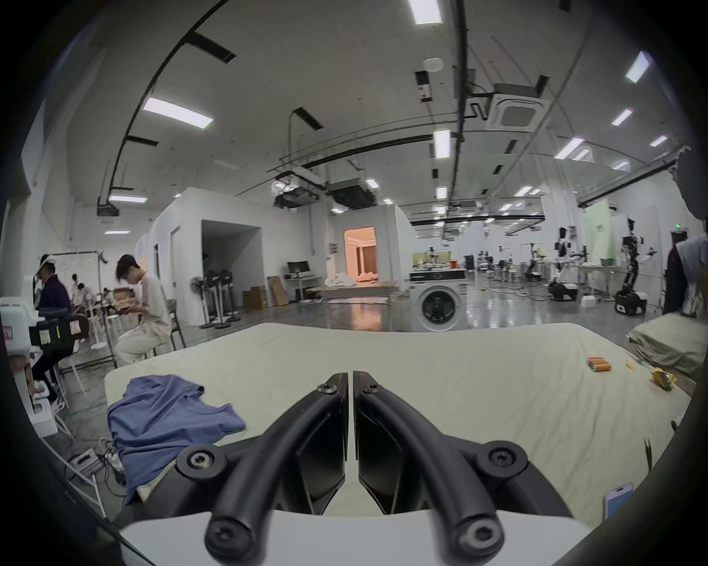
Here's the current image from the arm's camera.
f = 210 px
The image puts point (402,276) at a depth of 703 centimeters.
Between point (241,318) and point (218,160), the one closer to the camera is point (241,318).
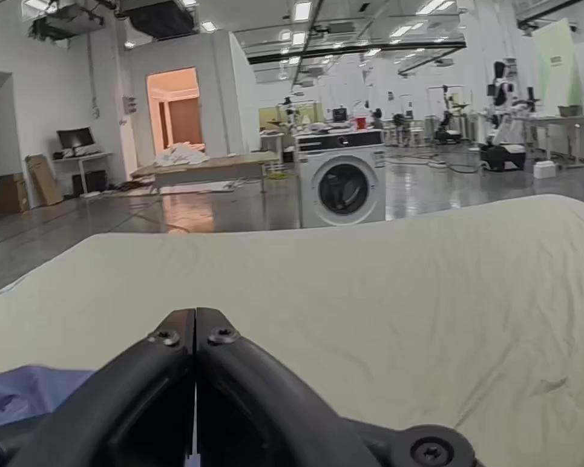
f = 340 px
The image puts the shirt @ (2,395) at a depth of 35 centimeters.
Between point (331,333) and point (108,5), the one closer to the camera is point (331,333).
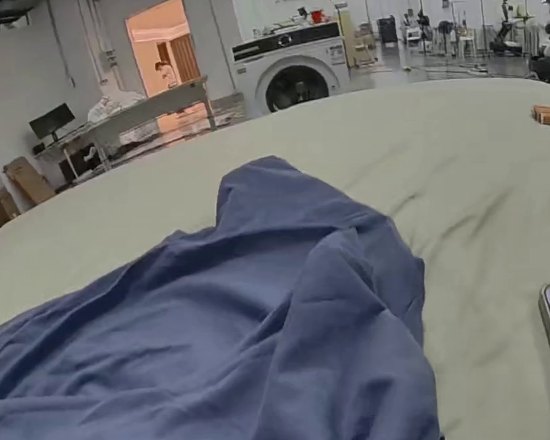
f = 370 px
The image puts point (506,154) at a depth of 42 centimeters.
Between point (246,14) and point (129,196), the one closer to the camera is point (129,196).
